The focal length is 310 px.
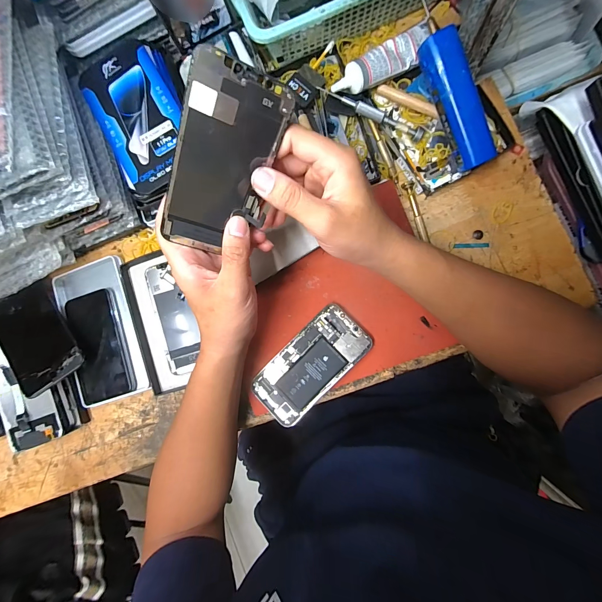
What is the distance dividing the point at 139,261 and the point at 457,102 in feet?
1.356

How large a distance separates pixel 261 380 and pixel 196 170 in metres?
0.250

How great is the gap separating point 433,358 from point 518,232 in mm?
169

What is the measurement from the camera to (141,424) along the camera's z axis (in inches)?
15.60

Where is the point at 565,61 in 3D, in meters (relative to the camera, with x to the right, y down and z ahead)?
(0.359, -0.325, 0.414)

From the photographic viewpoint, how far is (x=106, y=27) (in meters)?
0.339

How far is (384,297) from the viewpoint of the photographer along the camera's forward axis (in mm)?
353

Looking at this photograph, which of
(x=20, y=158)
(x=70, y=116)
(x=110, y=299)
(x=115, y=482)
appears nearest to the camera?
(x=20, y=158)

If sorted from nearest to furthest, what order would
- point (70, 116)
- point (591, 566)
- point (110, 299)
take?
point (591, 566), point (70, 116), point (110, 299)

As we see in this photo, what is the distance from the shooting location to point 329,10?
30.6 cm

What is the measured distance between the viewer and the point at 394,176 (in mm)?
356

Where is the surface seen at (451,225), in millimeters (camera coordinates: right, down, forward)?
(173, -87, 351)

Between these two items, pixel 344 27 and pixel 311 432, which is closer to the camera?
pixel 344 27

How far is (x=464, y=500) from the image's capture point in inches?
10.57

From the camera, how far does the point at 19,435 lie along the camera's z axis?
0.383 m

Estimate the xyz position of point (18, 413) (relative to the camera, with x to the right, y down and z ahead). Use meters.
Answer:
(-0.356, 0.142, 0.385)

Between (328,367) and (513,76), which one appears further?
(513,76)

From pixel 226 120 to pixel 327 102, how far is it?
0.197 metres

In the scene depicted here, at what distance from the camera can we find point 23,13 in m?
0.302

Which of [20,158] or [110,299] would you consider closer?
[20,158]

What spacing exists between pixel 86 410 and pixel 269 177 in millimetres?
390

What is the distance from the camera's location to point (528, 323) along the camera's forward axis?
0.265 m

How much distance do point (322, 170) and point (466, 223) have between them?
0.674 ft
